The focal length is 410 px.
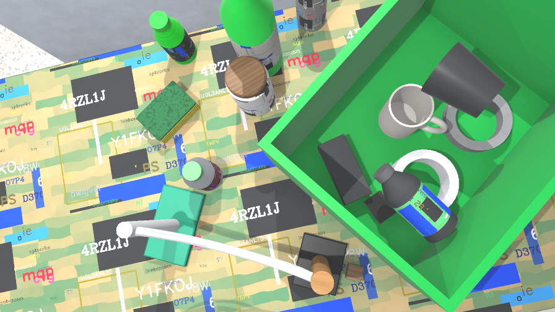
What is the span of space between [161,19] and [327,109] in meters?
0.30

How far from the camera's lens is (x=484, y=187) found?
67.0 centimetres

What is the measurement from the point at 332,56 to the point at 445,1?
0.666 feet

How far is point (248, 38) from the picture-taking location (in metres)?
0.58

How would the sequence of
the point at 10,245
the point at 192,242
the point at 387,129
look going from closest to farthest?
1. the point at 192,242
2. the point at 387,129
3. the point at 10,245

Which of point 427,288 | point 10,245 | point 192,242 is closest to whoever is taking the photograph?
point 427,288

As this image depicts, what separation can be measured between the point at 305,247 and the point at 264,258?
0.461 feet

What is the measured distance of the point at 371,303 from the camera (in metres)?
0.69

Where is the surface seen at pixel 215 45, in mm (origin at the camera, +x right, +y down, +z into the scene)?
(-115, -206, 772)

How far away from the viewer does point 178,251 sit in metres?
0.71

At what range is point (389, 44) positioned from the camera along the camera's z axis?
0.74 metres

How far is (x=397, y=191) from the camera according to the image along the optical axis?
0.59 meters

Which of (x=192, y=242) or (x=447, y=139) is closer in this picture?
(x=192, y=242)

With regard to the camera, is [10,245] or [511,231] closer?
[511,231]

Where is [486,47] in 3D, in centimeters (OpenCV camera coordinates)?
(35.6, -18.4, 70.6)

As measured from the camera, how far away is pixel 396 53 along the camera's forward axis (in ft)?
2.42

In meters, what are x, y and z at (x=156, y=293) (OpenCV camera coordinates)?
(-0.211, 0.240, 0.721)

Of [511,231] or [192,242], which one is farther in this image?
[192,242]

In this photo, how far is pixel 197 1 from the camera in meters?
1.25

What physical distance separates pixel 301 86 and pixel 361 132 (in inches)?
5.33

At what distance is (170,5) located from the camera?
48.67 inches

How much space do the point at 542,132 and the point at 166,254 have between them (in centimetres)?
63.5

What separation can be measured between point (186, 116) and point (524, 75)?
0.58 metres
